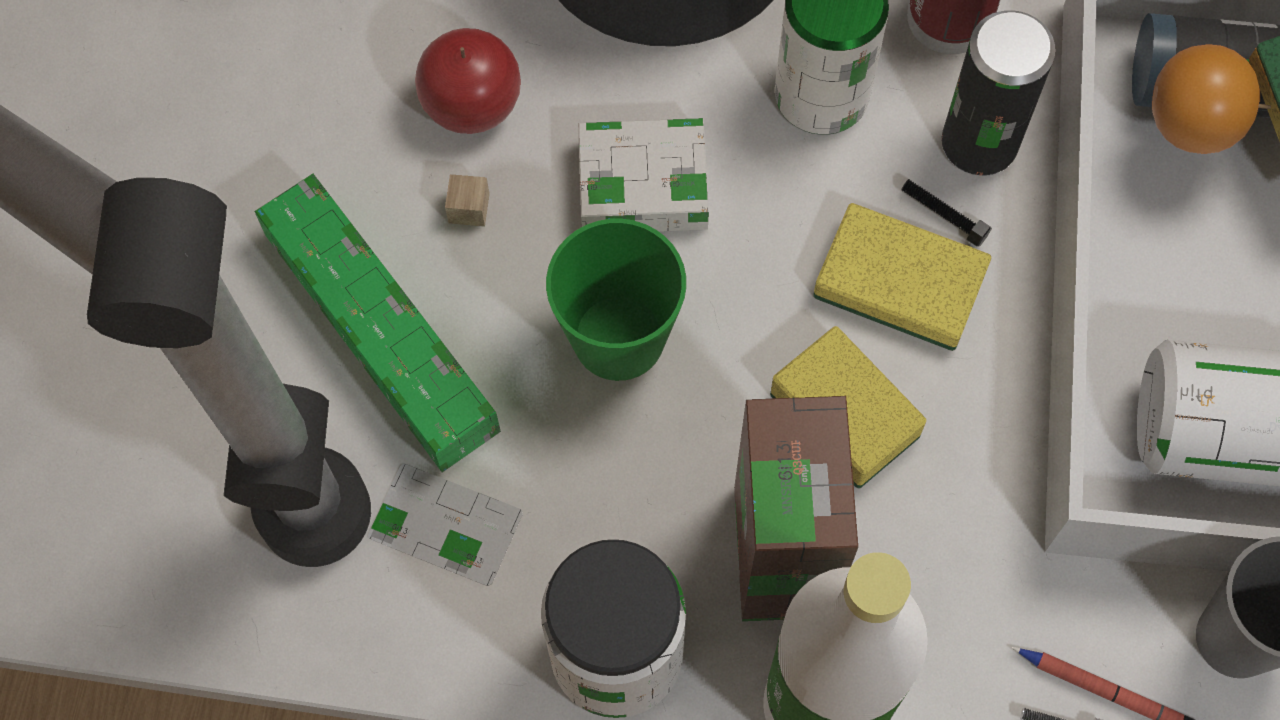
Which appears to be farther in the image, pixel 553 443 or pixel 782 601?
pixel 553 443

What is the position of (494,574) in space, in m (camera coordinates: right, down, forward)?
(-0.092, 0.135, 1.202)

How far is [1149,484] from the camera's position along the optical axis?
3.994 feet

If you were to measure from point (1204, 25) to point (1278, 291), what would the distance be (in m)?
0.183

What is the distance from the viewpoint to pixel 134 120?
1319mm

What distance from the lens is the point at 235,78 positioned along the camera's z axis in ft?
4.365

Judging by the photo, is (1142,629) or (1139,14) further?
(1139,14)

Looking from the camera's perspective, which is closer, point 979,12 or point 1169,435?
point 1169,435

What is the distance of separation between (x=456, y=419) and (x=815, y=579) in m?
0.294

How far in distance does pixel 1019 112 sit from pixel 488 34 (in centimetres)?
35.4

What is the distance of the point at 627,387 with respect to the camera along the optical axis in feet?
4.090

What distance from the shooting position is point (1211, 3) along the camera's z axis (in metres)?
1.309

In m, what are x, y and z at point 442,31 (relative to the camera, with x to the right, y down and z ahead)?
(-0.139, -0.231, 1.343)

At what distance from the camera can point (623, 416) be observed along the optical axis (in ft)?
4.067

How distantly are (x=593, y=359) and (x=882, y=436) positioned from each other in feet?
0.617

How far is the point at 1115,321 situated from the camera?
125.7cm

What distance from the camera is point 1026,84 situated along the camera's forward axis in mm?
1178
